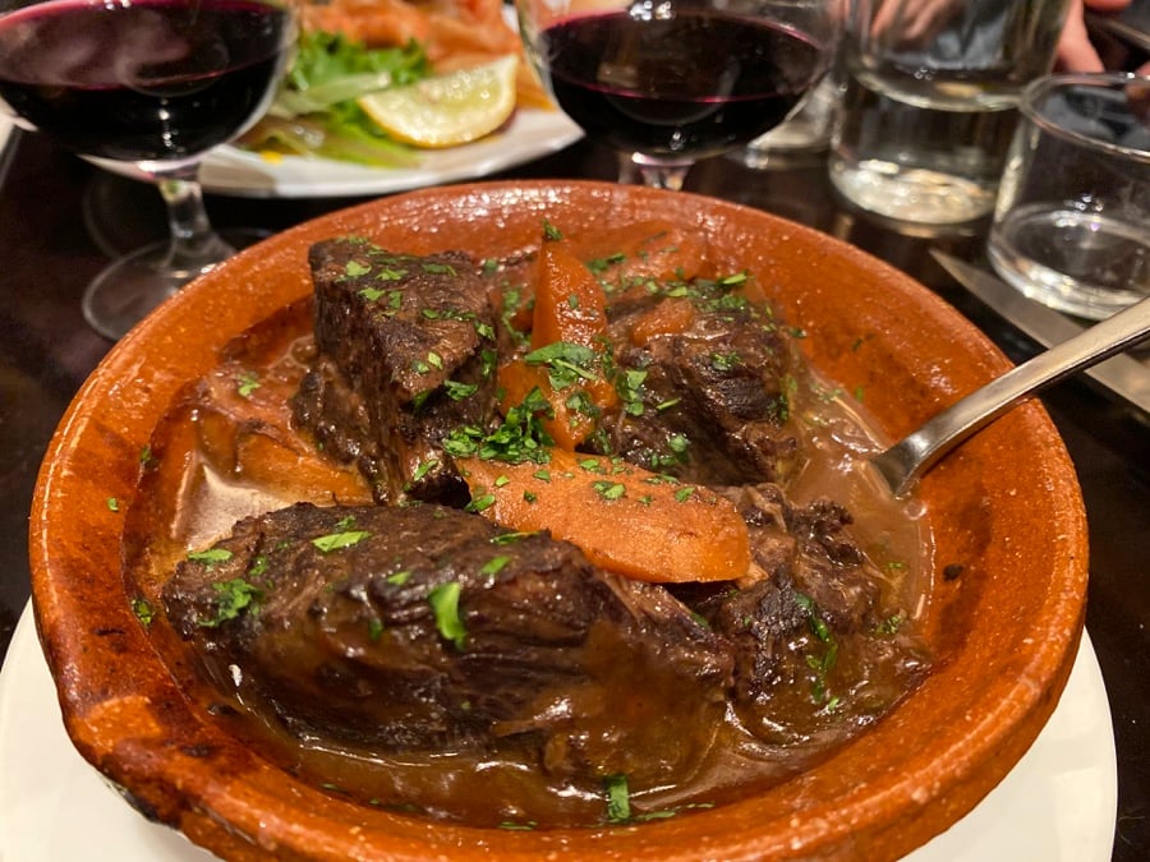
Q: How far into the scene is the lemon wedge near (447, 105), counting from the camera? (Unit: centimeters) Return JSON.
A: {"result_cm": 51.5}
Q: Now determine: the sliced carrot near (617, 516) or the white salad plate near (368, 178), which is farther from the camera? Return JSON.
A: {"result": "white salad plate"}
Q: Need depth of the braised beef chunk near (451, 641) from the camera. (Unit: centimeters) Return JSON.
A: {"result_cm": 25.0}
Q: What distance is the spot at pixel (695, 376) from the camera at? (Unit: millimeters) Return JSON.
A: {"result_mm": 316}
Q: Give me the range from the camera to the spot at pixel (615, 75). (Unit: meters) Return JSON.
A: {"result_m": 0.385}
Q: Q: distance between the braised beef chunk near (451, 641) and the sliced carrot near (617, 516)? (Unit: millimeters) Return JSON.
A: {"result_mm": 49}
